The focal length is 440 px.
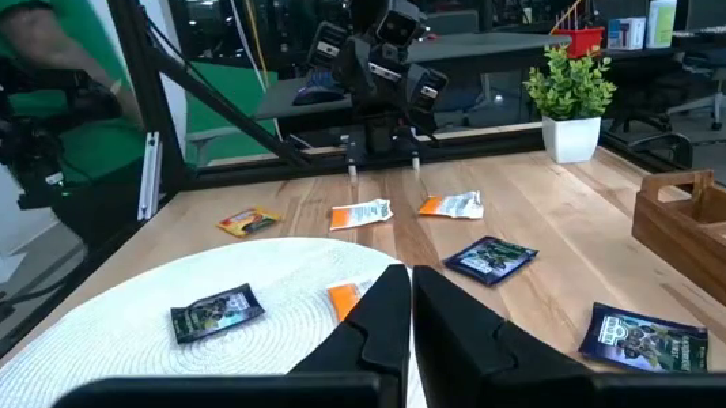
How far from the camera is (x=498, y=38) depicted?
124.8 centimetres

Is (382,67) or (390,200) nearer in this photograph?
(382,67)

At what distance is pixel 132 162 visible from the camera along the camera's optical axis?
811 millimetres

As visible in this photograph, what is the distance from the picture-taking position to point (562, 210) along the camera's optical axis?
0.524 metres

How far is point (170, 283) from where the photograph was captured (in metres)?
0.472

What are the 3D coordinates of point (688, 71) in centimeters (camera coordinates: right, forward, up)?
(258.2, 339.9, 105.1)

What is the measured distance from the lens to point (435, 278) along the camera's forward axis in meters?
0.095

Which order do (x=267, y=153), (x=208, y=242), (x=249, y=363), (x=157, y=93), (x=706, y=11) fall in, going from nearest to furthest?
(x=249, y=363)
(x=208, y=242)
(x=157, y=93)
(x=267, y=153)
(x=706, y=11)

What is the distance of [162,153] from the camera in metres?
0.737

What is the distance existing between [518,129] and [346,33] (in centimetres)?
41.1

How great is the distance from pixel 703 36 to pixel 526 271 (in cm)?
259.6

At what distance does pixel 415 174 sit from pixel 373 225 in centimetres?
18.3

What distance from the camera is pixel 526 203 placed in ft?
1.812

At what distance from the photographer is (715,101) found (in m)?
3.387

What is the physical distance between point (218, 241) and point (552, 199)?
1.407 ft

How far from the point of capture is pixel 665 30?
2.232 m

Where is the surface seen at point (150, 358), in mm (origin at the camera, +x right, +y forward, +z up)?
(-174, 363, -126)

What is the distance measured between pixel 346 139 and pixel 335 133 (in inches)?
7.17

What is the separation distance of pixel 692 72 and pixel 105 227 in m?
4.210

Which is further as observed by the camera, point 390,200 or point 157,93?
point 157,93

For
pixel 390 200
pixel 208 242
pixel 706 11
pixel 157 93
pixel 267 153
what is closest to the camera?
pixel 208 242

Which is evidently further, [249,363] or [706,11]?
[706,11]

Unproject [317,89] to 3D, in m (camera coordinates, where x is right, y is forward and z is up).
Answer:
(-0.112, 1.090, 0.283)
